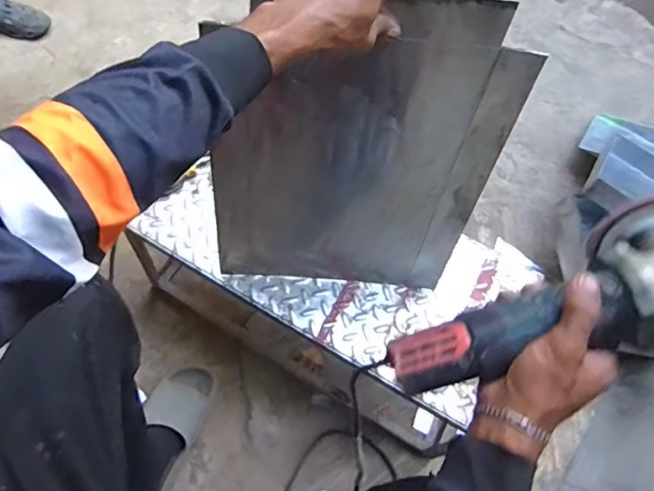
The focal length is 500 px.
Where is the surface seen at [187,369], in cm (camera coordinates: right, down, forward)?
(-28.6, 24.8, 104.7)

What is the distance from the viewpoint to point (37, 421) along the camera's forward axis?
1.631ft

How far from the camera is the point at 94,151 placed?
0.939 feet

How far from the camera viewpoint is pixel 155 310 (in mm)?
1092

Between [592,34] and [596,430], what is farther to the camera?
[592,34]

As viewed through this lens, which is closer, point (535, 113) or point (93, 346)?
point (93, 346)

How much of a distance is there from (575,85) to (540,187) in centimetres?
38.9

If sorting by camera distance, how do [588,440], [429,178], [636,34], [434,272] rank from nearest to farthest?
1. [429,178]
2. [434,272]
3. [588,440]
4. [636,34]

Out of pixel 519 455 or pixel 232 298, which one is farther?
pixel 232 298

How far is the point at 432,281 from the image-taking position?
836mm

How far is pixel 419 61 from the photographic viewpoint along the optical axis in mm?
508

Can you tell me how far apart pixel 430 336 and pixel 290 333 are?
68.3cm

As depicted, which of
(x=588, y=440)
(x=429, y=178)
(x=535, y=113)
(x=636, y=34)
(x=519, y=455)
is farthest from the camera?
(x=636, y=34)

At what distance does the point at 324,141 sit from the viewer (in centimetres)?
60.8

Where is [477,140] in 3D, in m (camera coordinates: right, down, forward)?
(0.179, -0.127, 0.593)

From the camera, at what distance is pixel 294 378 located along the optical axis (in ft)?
3.482

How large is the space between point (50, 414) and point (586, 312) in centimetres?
49.1

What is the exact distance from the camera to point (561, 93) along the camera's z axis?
146.0 cm

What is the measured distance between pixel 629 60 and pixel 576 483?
124.0 centimetres

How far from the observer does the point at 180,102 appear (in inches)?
12.56

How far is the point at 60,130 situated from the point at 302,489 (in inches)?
35.12

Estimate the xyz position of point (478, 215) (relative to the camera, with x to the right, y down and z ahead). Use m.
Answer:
(0.385, -0.081, 1.289)

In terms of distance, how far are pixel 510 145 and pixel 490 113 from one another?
893 millimetres
